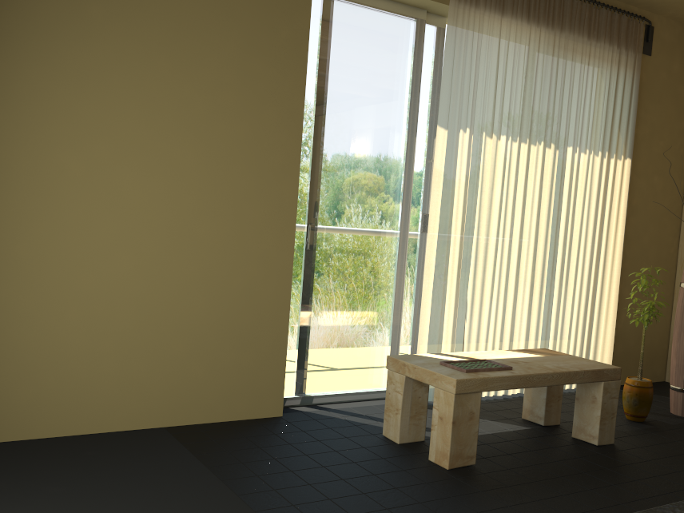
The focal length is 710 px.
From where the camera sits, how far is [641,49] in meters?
4.92

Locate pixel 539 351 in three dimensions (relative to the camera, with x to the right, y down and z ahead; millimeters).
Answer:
(1097, 530, 3937)

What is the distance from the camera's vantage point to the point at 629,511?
2.77 meters

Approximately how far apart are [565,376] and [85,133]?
2.49 m

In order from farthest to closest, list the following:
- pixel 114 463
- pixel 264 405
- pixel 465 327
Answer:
1. pixel 465 327
2. pixel 264 405
3. pixel 114 463

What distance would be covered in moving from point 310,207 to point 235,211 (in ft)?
1.78

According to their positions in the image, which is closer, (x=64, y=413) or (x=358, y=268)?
(x=64, y=413)

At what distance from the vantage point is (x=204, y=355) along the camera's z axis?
3.45 meters

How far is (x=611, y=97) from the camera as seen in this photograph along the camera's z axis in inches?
188

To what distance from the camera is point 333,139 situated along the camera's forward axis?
393 centimetres

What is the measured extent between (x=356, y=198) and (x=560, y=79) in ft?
5.28

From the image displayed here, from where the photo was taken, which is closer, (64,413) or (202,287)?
(64,413)

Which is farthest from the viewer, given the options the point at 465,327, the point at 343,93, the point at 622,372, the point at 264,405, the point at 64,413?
the point at 622,372

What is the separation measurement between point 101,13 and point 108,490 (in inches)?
77.9

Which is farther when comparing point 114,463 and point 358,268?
point 358,268

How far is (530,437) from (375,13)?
2.46 m

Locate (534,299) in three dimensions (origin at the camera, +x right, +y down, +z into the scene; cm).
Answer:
(124, 27, 455)

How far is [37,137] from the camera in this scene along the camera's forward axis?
9.76 ft

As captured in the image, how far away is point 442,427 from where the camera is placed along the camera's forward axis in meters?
3.12

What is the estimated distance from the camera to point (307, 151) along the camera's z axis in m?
3.85

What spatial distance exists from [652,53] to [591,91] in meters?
0.75

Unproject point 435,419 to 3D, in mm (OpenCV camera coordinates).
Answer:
(418, 728, 3158)

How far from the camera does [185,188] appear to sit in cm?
333
